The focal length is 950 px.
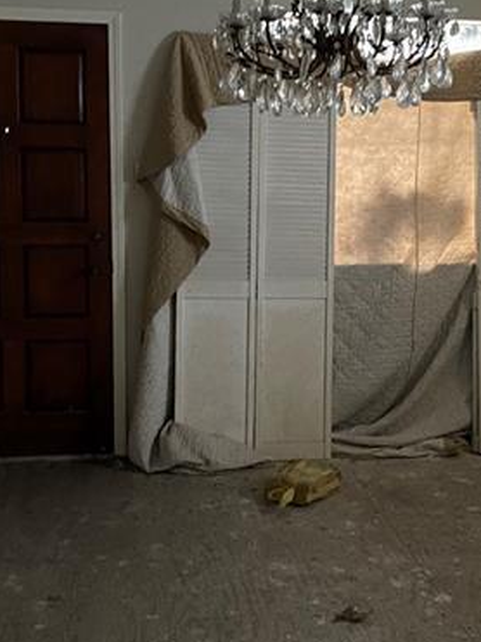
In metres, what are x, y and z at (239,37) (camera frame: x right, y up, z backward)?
(0.00, 0.74, -2.47)

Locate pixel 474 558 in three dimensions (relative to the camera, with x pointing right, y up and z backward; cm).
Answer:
(88, -89, -357)

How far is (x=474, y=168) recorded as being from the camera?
15.4 ft

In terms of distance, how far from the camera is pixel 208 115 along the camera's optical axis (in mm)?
4463

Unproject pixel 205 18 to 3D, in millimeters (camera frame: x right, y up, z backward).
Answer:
(-167, 1434, -4468)

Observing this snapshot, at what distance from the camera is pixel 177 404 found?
4608mm

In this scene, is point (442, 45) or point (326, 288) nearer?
point (442, 45)

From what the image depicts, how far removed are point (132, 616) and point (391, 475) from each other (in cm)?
167

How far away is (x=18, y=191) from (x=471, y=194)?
2218 millimetres

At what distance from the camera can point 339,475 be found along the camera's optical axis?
4436 mm

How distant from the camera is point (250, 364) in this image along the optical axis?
4.65 m

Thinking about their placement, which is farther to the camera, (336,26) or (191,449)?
(191,449)

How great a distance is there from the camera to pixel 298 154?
4.55 meters

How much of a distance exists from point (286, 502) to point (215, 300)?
104 centimetres

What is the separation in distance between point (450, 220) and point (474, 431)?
108 centimetres

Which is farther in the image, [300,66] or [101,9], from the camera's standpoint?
[101,9]

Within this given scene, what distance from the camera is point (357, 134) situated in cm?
469

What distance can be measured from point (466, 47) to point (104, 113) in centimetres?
182

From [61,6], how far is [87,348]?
5.28 feet

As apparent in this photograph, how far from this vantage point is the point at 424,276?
4808 mm

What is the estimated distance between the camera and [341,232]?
4.76m
